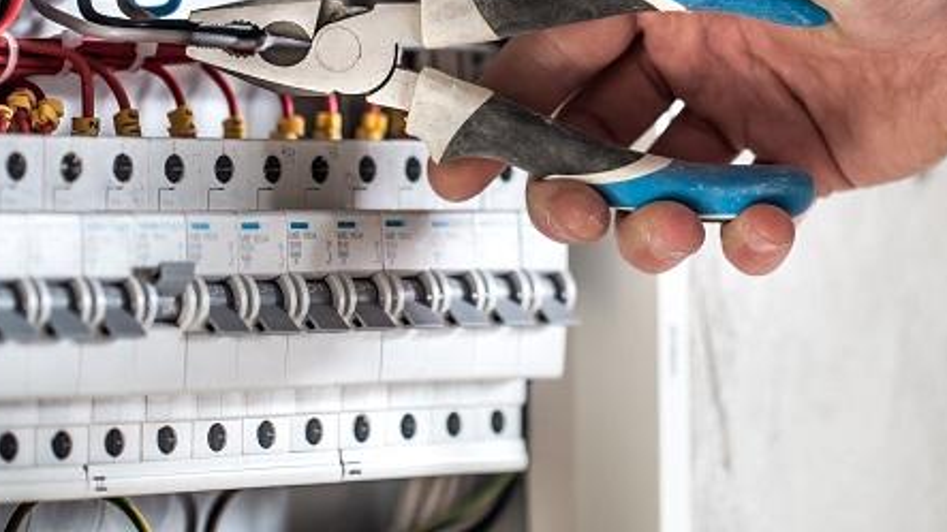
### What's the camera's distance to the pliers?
36.7 inches

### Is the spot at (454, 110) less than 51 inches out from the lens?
yes

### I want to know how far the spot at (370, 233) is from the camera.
37.0 inches

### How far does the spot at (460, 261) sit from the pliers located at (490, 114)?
2.2 inches

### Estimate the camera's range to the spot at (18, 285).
33.9 inches

